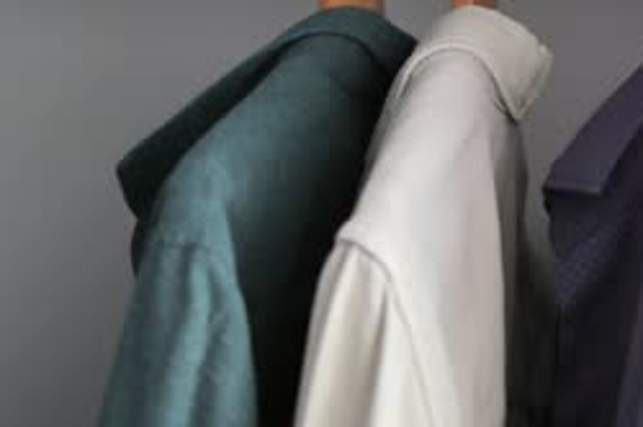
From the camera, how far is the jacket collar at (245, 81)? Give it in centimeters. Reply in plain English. The jacket collar at (245, 81) is at a depth of 109.7 cm.
